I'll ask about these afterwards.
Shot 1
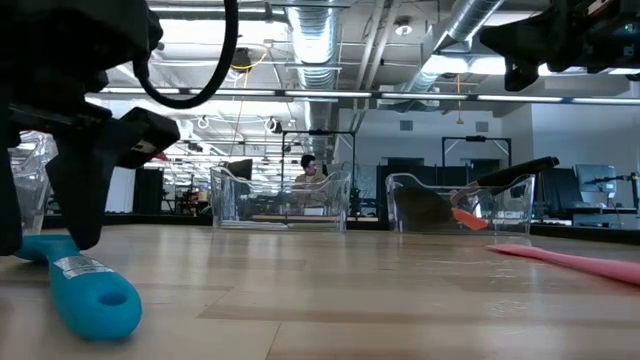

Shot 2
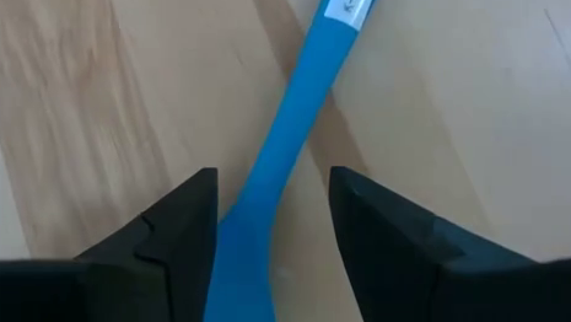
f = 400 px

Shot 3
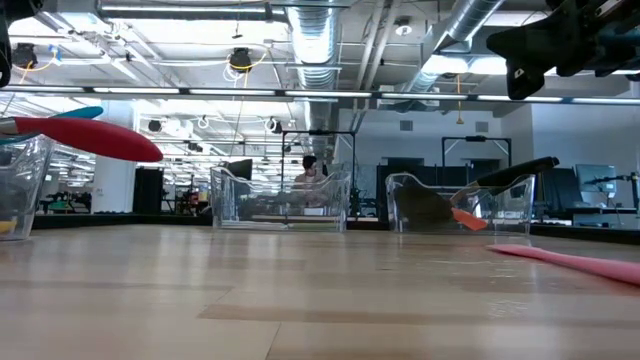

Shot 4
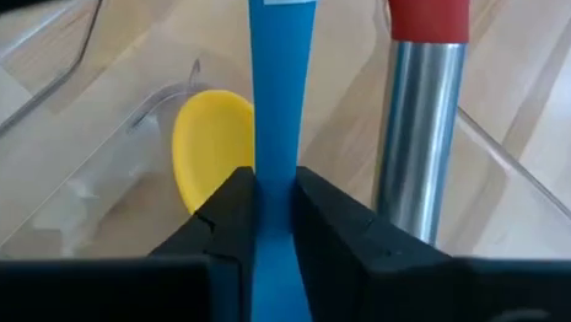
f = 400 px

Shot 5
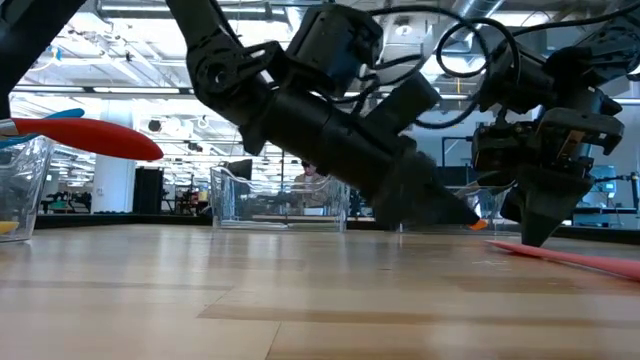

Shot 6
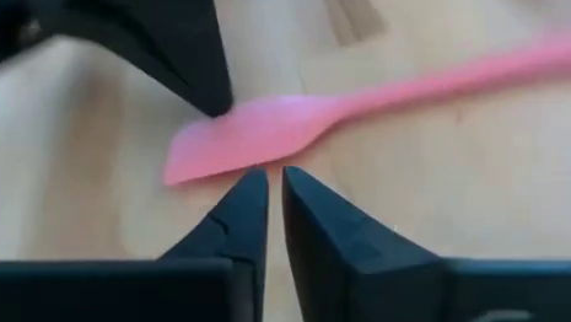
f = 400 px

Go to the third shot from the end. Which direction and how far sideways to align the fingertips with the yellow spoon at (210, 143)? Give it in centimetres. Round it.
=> 2 centimetres to the left
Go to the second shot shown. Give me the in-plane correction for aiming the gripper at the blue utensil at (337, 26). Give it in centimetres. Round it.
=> 2 centimetres to the right, 4 centimetres up
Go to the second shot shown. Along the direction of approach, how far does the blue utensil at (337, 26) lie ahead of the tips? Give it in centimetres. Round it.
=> about 2 centimetres
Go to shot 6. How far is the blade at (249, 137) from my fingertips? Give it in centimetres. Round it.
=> about 5 centimetres
